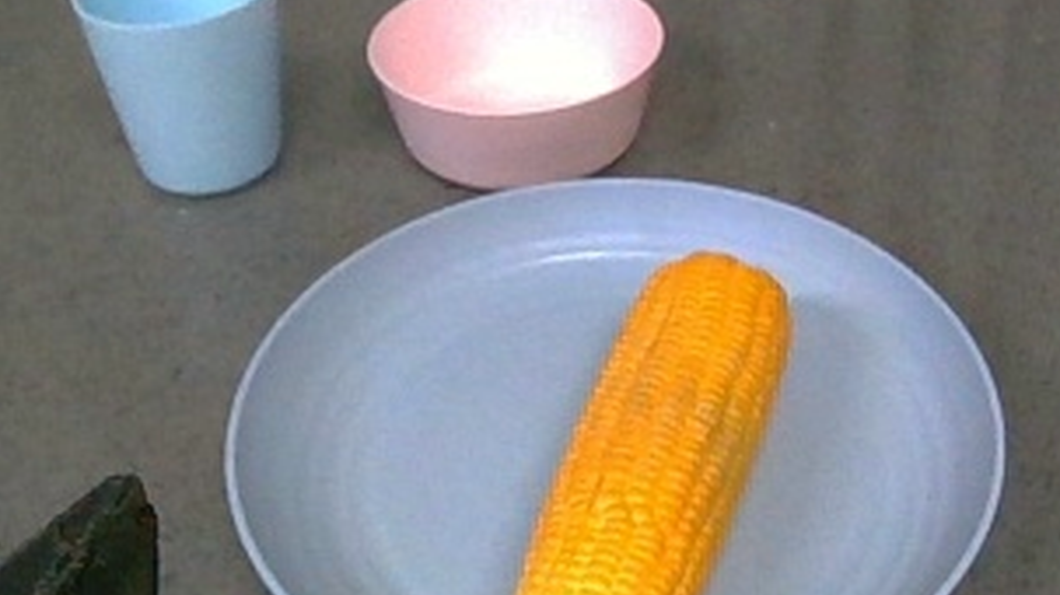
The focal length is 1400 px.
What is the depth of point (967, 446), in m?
0.395
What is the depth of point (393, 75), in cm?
55.7
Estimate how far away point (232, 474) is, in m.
0.380
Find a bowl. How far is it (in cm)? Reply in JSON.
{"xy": [516, 75], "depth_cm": 60.0}
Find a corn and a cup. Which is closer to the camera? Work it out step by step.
Corn: at (669, 432), depth ≈ 36.7 cm
Cup: at (204, 106), depth ≈ 52.1 cm
Comparison: 36.7 < 52.1
Answer: corn
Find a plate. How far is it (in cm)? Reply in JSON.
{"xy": [407, 407], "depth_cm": 43.5}
